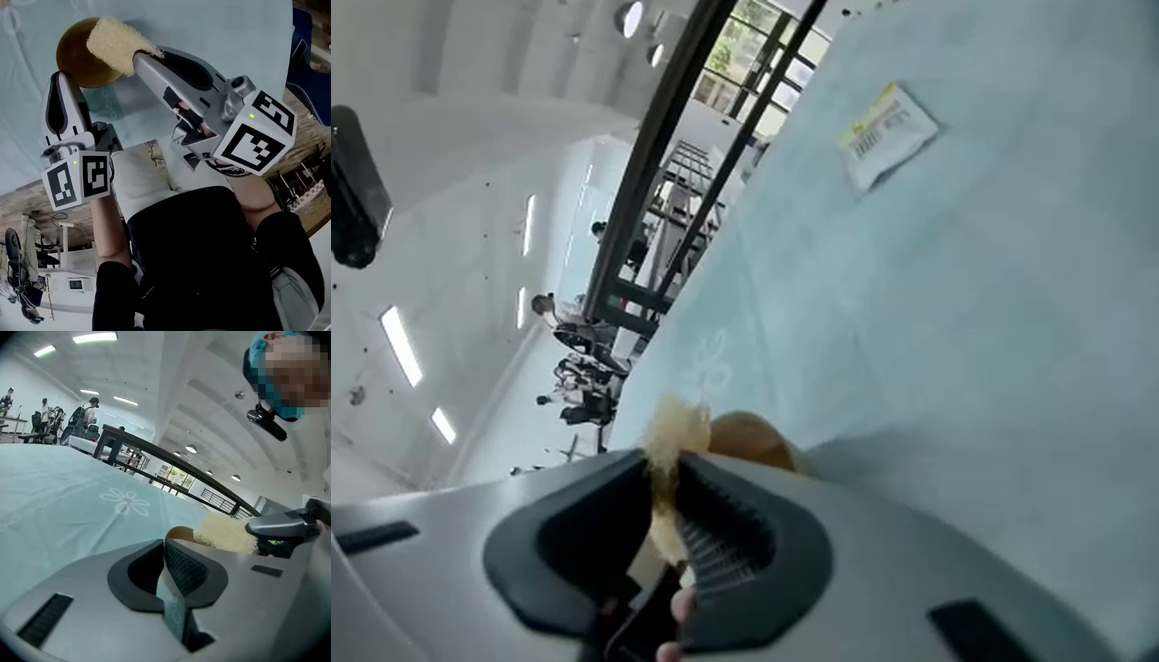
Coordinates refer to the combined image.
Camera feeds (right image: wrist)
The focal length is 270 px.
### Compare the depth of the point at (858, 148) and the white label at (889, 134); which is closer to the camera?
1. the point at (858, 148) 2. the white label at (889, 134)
2.

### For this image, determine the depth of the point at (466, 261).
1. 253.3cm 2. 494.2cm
1.

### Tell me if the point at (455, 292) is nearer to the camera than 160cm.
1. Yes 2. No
2.

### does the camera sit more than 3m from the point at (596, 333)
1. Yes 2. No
2.

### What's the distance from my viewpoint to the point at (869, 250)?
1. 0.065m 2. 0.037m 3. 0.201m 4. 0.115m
3.

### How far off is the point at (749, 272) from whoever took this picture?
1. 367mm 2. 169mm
1.

